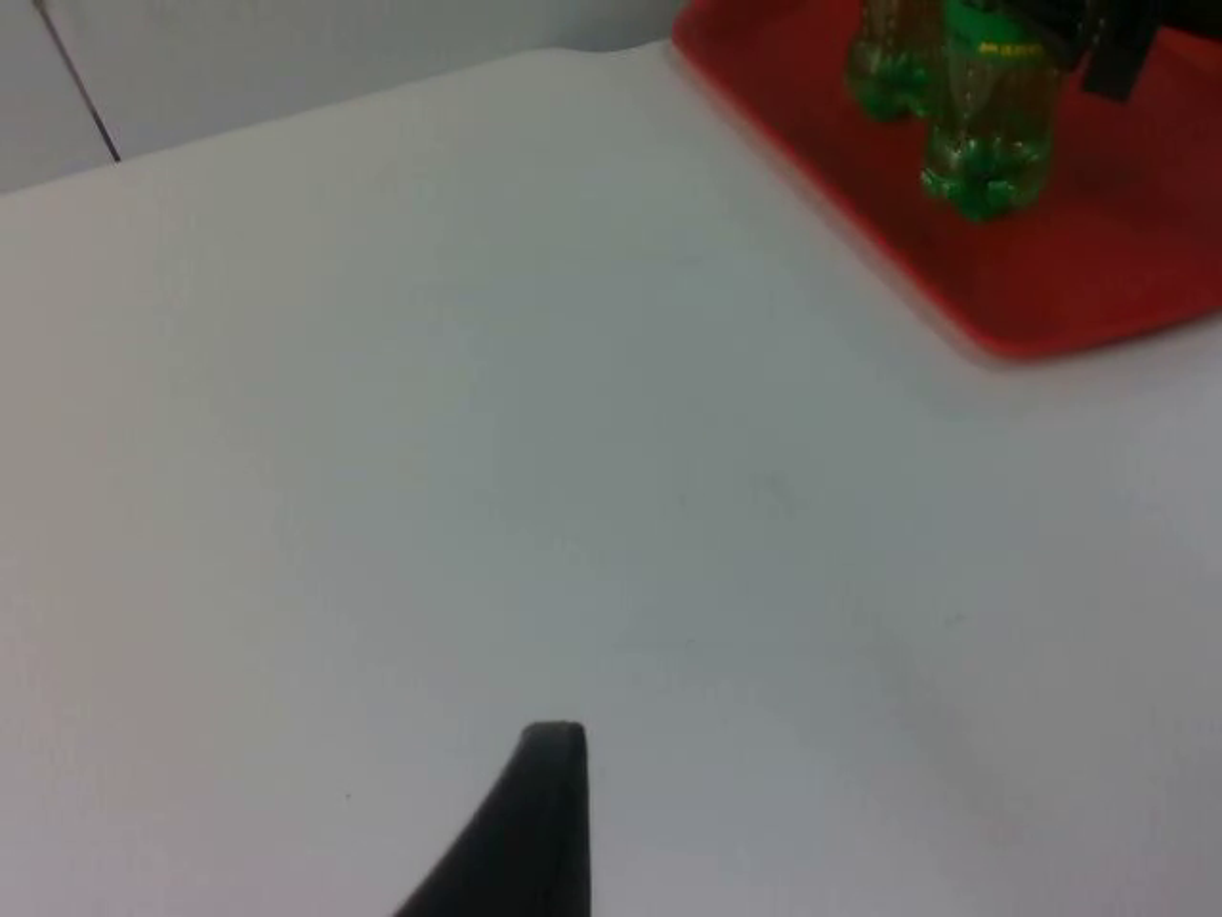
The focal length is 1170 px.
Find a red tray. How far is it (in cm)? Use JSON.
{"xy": [1114, 258], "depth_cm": 56.7}
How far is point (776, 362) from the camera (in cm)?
54.6
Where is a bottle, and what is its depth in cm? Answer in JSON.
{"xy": [995, 81], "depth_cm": 54.7}
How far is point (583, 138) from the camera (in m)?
0.677
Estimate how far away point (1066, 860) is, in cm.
38.7
